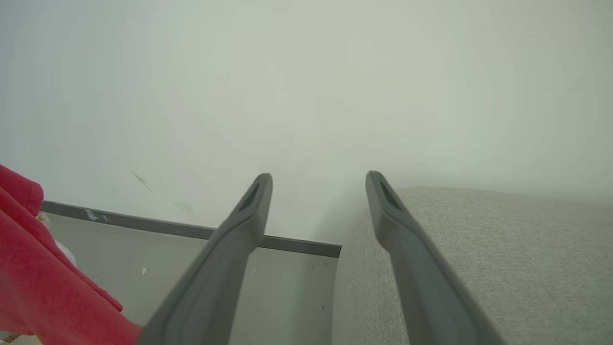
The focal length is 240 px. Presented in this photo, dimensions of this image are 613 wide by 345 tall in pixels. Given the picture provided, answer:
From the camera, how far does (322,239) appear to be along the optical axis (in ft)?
1.894

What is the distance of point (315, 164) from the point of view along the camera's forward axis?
0.449 meters

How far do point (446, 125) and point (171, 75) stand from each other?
451mm

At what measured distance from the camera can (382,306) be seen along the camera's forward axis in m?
0.210

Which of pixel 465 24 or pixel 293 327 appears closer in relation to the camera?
pixel 465 24

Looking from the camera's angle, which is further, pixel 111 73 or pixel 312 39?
pixel 111 73

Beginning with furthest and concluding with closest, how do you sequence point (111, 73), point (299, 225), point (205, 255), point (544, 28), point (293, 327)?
1. point (299, 225)
2. point (293, 327)
3. point (111, 73)
4. point (544, 28)
5. point (205, 255)

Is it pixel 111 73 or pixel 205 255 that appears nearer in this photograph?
pixel 205 255

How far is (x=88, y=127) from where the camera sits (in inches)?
18.50

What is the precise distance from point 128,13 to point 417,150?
49.7 centimetres

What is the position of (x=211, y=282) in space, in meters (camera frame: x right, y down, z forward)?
(-0.025, 0.030, 0.062)

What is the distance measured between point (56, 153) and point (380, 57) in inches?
28.40

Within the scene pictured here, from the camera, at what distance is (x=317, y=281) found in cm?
55.5

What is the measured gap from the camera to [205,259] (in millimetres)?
67

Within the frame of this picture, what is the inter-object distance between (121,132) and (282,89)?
351 mm

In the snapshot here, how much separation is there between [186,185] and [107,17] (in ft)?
1.071

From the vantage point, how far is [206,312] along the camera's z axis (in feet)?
0.185

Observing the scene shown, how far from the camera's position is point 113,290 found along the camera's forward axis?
1.633 ft

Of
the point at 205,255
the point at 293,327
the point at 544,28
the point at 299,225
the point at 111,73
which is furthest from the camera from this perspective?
the point at 299,225

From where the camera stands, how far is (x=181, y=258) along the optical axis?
1.889 ft

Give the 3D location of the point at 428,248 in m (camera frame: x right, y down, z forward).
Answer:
(0.035, 0.023, 0.068)

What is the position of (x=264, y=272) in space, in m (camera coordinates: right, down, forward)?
(-0.104, 0.245, 0.563)

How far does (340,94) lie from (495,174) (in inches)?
11.90
